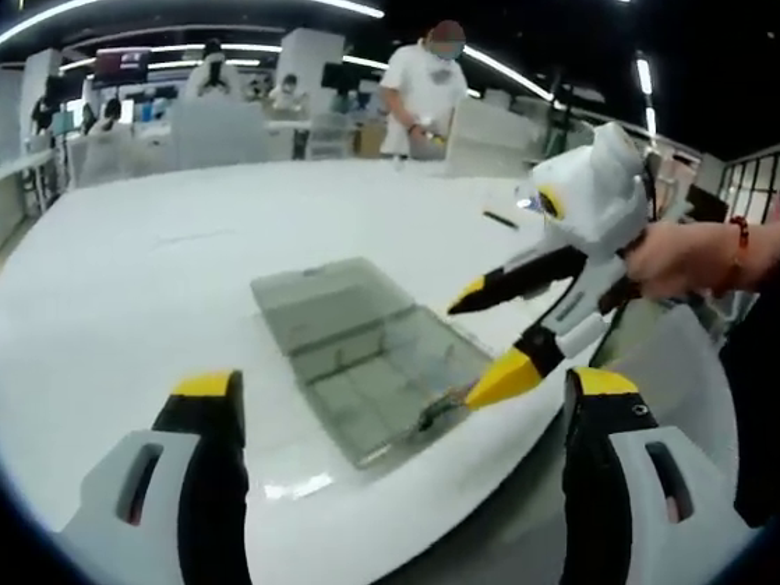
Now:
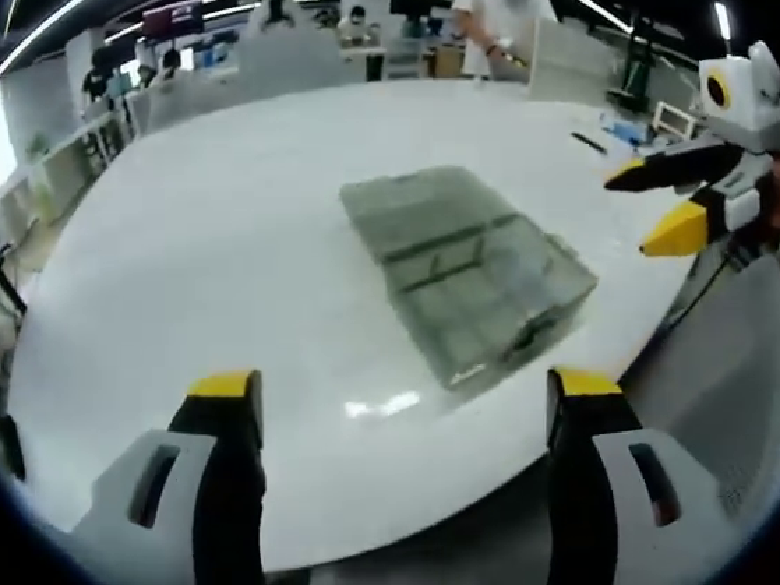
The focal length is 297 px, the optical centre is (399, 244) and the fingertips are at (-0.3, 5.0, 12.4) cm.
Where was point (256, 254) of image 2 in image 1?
[175, 337]
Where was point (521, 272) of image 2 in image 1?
[422, 360]
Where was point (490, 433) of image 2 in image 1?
[402, 506]
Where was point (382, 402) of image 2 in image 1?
[298, 482]
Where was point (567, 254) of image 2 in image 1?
[466, 340]
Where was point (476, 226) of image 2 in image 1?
[375, 321]
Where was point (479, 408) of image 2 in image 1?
[389, 485]
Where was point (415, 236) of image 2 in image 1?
[318, 331]
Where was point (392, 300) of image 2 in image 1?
[300, 390]
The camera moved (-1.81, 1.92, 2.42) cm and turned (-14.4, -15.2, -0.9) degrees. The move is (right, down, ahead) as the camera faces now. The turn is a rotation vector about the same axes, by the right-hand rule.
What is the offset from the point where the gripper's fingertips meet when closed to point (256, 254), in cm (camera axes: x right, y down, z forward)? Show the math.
Same point in image 1: (175, 337)
Lens distortion: too large to triangulate
Depth ~ 30.9 cm
Right of the camera ~ -16.4 cm
Down from the camera ~ 1.2 cm
Offset = (right, down, depth) - fingertips = (-16.4, 1.2, 30.9) - (-0.3, 5.0, 12.4) = (-16.1, -3.8, 18.5) cm
Would closing now pinch that exact spot? no
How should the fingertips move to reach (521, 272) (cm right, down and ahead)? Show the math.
Same point in image 1: (422, 360)
Lens distortion: too large to triangulate
Depth ~ 29.6 cm
Right of the camera ~ 12.9 cm
Down from the camera ~ 3.0 cm
Offset = (right, down, depth) - fingertips = (12.9, 3.0, 29.6) - (-0.3, 5.0, 12.4) = (13.2, -2.0, 17.2) cm
Would closing now pinch that exact spot? no
